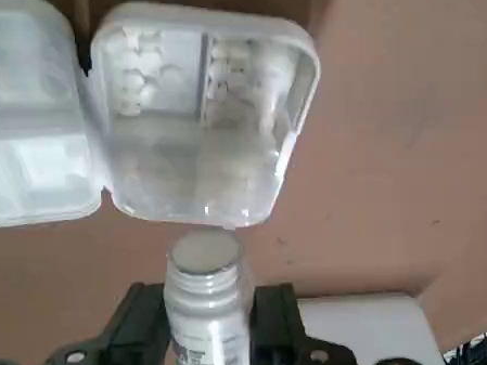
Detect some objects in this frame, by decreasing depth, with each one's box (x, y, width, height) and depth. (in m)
1. white pill: [204, 100, 17, 27], 0.161 m
2. white pill: [117, 101, 24, 16], 0.154 m
3. white pill: [207, 82, 21, 20], 0.152 m
4. white pill: [138, 82, 19, 24], 0.151 m
5. white pill: [119, 89, 22, 15], 0.151 m
6. white pill: [226, 73, 26, 20], 0.149 m
7. white pill: [118, 69, 28, 22], 0.144 m
8. white pill: [159, 65, 25, 19], 0.144 m
9. white pill: [208, 60, 22, 22], 0.144 m
10. white pill: [228, 56, 24, 17], 0.142 m
11. white pill: [138, 50, 25, 25], 0.139 m
12. white pill: [110, 50, 29, 19], 0.136 m
13. white pill: [212, 39, 40, 21], 0.135 m
14. white pill: [138, 31, 25, 19], 0.130 m
15. white pill: [104, 34, 25, 21], 0.129 m
16. white pill: [123, 27, 21, 22], 0.126 m

